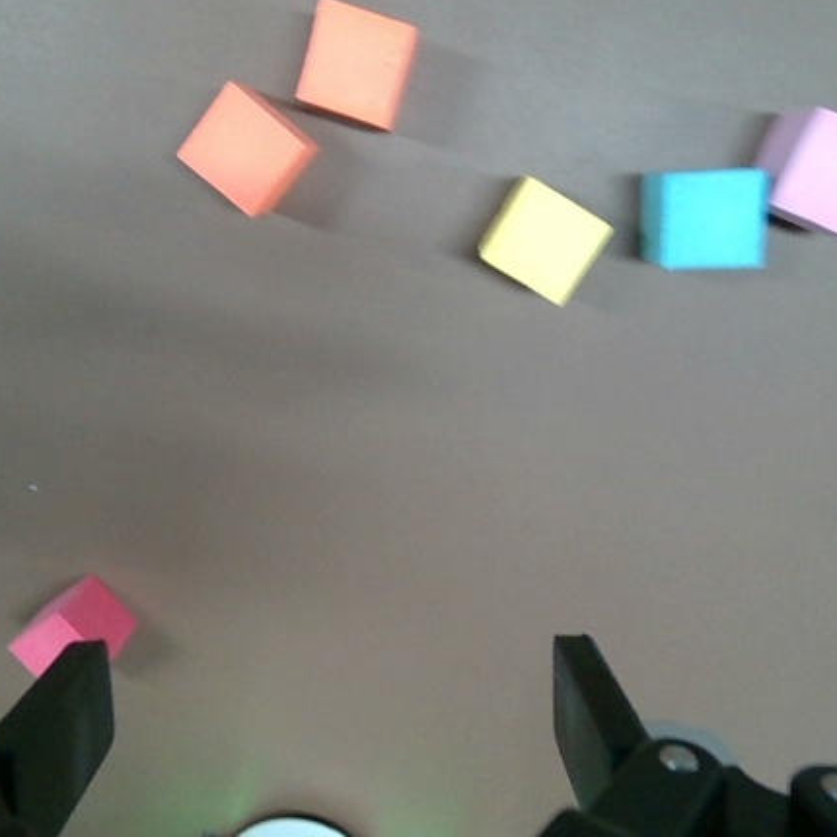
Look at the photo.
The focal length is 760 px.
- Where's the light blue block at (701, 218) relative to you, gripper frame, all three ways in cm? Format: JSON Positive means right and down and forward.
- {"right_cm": 21, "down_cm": -12, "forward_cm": 32}
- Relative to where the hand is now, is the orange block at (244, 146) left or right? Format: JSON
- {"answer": "left"}
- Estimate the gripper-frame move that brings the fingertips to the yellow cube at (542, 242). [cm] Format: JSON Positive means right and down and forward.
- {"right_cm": 11, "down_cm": -11, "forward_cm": 33}
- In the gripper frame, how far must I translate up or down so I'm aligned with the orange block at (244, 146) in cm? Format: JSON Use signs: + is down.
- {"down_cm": -17}
